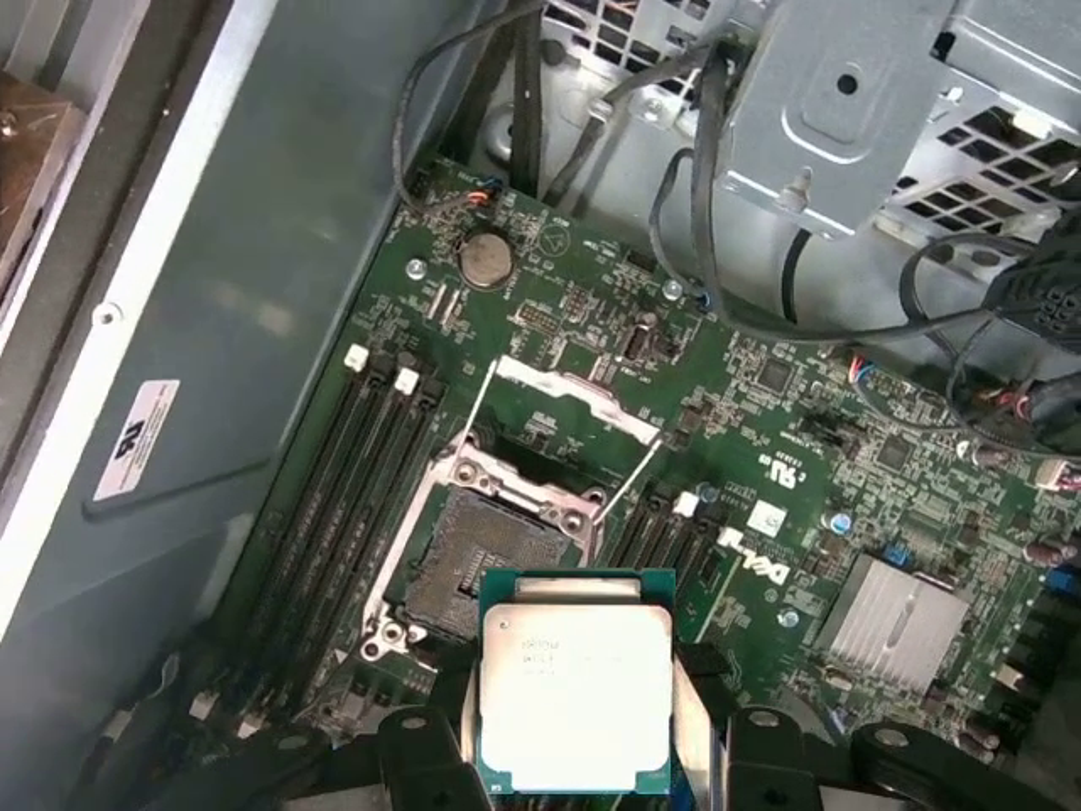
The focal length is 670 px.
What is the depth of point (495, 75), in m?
0.274
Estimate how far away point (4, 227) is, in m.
0.282
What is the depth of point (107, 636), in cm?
19.5
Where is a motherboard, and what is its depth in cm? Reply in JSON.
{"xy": [531, 404], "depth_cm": 26.8}
